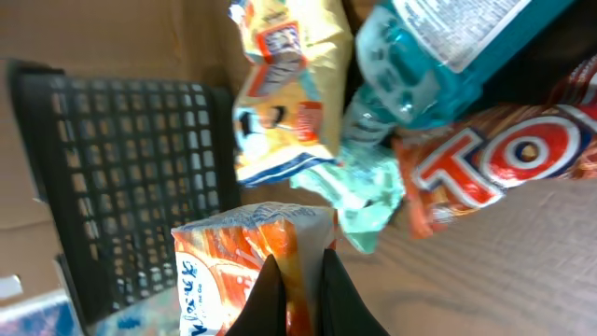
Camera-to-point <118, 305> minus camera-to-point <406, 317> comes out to 25 cm.
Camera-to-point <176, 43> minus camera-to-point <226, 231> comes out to 75 cm.
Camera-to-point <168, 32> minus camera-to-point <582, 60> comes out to 73 cm.
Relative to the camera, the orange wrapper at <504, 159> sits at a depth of 12 cm.
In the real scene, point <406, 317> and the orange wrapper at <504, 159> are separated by 16 cm, point to point.
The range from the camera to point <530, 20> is 11 cm.
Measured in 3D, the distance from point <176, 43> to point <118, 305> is 68 cm.
